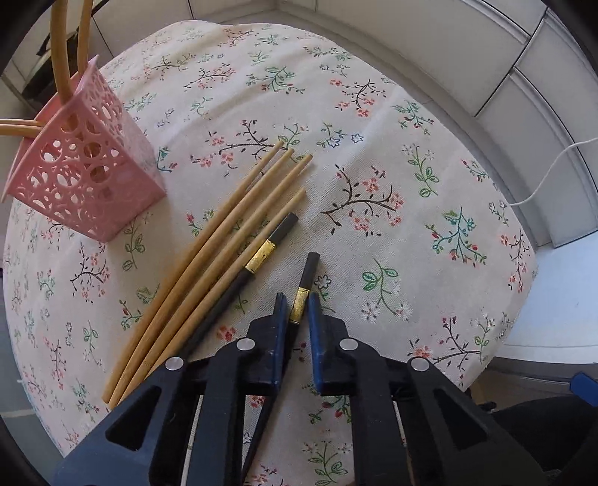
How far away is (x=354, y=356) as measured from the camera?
0.07m

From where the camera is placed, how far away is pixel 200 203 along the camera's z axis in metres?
0.14

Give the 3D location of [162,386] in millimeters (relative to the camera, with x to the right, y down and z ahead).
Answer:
(-43, 45, 53)

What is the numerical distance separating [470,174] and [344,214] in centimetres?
12.4

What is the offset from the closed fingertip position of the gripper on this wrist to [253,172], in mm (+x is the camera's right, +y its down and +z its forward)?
(-28, -80, 7)

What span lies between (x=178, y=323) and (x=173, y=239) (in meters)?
0.05

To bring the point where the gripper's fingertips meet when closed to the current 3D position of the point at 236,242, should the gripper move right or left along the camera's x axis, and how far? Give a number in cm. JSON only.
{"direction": "left", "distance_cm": 3.5}

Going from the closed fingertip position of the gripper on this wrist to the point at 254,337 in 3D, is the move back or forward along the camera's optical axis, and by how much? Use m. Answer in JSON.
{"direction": "back", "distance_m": 0.045}

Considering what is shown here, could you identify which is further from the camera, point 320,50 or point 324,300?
point 320,50

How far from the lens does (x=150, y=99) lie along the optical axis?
16.8 cm

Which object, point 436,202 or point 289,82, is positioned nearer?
point 436,202

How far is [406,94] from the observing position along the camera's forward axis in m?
0.17

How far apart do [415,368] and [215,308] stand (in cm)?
10.2

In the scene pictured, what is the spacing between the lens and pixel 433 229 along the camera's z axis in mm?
135

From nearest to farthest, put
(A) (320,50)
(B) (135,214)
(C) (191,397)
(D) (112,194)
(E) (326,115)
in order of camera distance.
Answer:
(C) (191,397) < (D) (112,194) < (B) (135,214) < (E) (326,115) < (A) (320,50)

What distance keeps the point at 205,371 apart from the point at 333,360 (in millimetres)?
47

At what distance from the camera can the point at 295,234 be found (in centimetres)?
13.3

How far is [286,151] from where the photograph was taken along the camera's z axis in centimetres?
14.2

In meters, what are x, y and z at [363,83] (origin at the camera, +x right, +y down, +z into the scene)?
(0.060, -0.150, 0.170)

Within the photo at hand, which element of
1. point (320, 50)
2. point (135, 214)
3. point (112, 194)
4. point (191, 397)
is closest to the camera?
point (191, 397)

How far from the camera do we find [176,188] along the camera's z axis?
5.50 inches

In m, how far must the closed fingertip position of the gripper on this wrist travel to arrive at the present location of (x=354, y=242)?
0.05

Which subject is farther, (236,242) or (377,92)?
(377,92)

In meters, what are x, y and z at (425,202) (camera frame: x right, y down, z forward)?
(0.087, -0.029, 0.141)

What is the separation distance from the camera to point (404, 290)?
0.410 ft

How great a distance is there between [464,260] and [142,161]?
0.730 ft

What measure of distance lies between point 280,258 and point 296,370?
6.4cm
